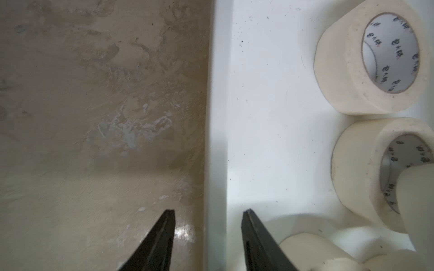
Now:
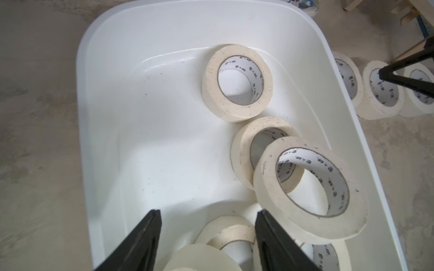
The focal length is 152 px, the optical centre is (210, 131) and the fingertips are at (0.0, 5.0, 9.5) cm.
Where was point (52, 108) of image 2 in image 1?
[50, 25]
